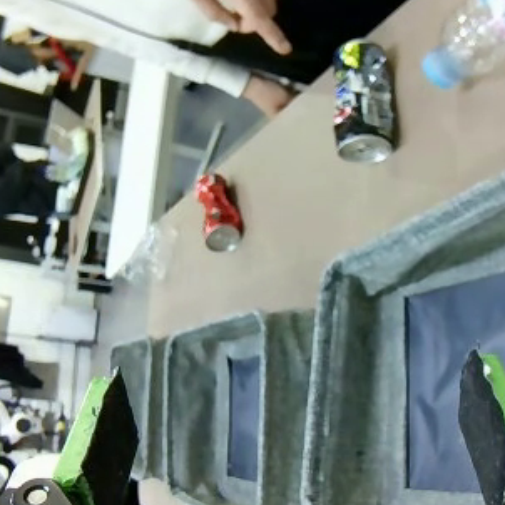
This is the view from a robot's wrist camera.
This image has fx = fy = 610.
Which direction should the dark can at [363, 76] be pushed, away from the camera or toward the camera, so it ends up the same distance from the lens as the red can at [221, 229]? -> away from the camera
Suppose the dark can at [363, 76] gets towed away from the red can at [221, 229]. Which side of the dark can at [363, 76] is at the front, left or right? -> right
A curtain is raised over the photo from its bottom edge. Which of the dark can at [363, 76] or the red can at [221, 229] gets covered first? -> the red can
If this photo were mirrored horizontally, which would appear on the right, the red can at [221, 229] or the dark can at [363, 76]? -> the red can
